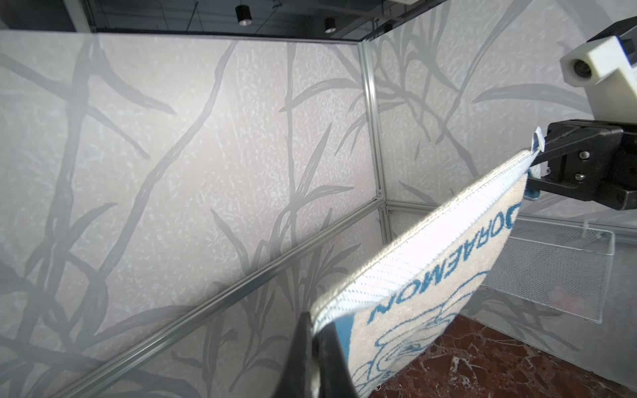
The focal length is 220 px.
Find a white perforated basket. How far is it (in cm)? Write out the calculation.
Position in the image: (551, 268)
Endpoints: (541, 304), (567, 225)
Span in the image = sqrt((567 - 541)^2 + (304 - 225)^2) = 83 px
Real span ≈ 23.2 cm
Depth = focal length * real span / span in the image = 220 * 23.2 / 83 = 61.5 cm
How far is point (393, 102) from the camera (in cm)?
80.8
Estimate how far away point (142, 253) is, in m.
0.47
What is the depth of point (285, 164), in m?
0.67
